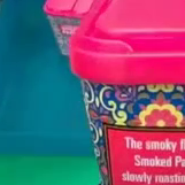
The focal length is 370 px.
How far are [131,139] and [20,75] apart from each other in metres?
0.499

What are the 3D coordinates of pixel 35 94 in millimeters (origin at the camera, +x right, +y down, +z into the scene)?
(-75, 5, 532)

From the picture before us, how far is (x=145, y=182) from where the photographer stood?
68 millimetres

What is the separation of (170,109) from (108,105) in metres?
0.011

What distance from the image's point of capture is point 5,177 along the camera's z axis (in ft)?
1.529

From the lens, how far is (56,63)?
558 millimetres

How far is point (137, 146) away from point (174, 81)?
0.047 ft

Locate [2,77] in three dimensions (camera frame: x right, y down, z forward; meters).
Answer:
(-0.115, -0.018, 0.528)

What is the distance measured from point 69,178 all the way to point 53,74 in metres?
0.164

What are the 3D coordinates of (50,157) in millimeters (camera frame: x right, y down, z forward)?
(-50, 81, 468)

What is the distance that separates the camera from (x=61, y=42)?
0.539 m

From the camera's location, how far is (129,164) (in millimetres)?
67

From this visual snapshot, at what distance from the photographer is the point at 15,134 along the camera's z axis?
428 mm

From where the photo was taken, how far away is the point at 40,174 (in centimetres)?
45.8

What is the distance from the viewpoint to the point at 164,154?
65 millimetres

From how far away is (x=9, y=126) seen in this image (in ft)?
1.665

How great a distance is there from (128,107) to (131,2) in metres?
0.023

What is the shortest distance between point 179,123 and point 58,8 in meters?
0.461
